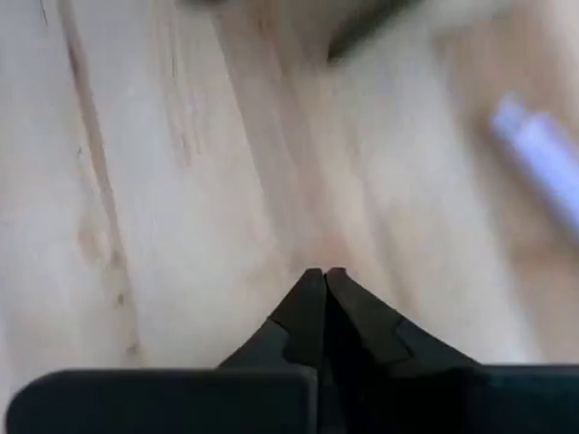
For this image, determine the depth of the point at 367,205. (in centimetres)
about 16.5 centimetres

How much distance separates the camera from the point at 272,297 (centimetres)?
about 17.6 centimetres

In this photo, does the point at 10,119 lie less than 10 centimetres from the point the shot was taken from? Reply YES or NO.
NO

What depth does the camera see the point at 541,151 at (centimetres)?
about 14.6 centimetres

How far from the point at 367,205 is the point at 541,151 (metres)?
about 0.067 metres

